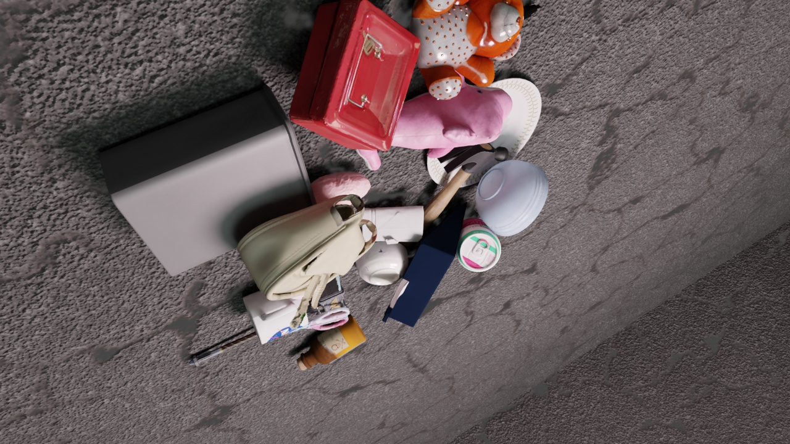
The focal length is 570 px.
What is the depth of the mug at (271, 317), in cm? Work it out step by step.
Edge pixels: (250, 318), (300, 298)
Actual span ≈ 9.8 cm
Apparent span = sqrt((300 - 250)^2 + (318 - 298)^2) = 54 px
Distance from the camera = focal length * actual span / apparent span = 570 * 9.8 / 54 = 103.4 cm
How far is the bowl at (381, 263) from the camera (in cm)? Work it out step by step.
Edge pixels: (355, 263), (408, 263)
Actual span ≈ 10.3 cm
Apparent span = 408 - 355 = 53 px
Distance from the camera = focal length * actual span / apparent span = 570 * 10.3 / 53 = 110.8 cm
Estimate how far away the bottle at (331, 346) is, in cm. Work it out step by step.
Edge pixels: (297, 364), (360, 327)
Actual span ≈ 16.3 cm
Apparent span = sqrt((360 - 297)^2 + (364 - 327)^2) = 73 px
Distance from the camera = focal length * actual span / apparent span = 570 * 16.3 / 73 = 127.3 cm
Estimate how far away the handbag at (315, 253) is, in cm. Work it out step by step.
Edge pixels: (259, 290), (361, 200)
Actual span ≈ 19.9 cm
Apparent span = sqrt((361 - 259)^2 + (290 - 200)^2) = 136 px
Distance from the camera = focal length * actual span / apparent span = 570 * 19.9 / 136 = 83.4 cm
